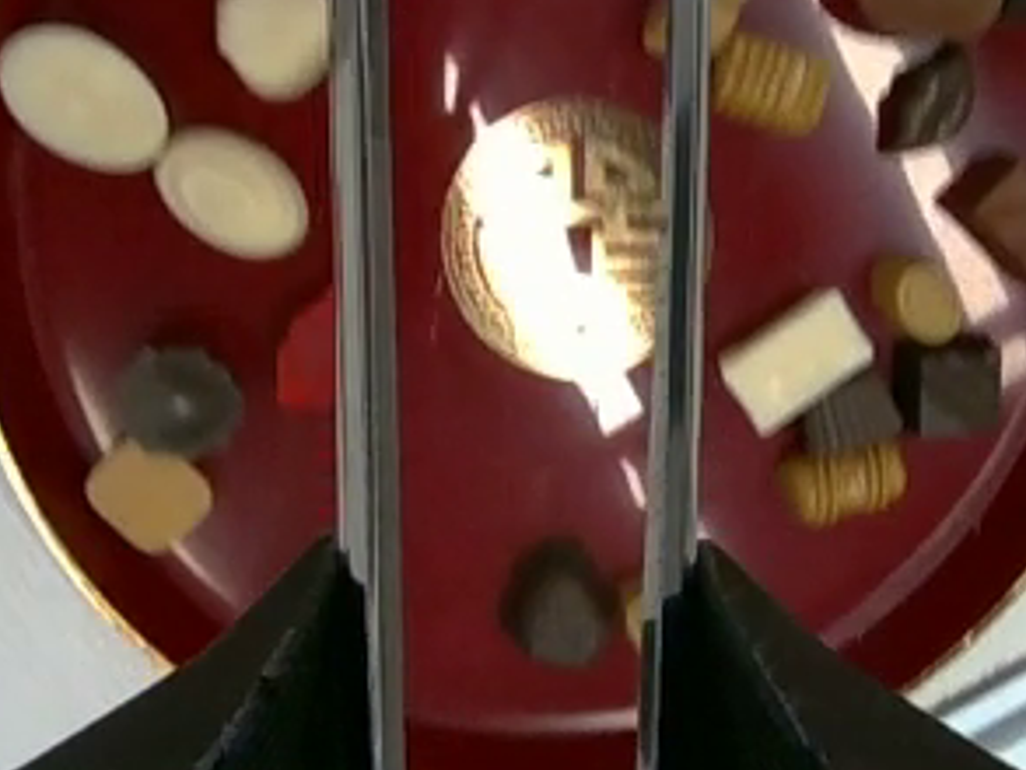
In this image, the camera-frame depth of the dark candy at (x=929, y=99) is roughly 34.8 cm.
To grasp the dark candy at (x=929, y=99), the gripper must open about 2.3 cm.
